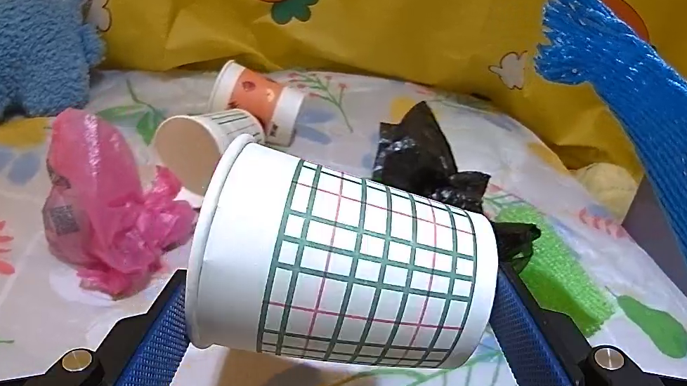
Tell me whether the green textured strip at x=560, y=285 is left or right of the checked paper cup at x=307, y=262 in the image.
right

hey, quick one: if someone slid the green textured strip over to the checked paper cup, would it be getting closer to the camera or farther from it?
closer

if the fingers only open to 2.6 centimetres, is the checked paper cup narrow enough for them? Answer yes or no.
No

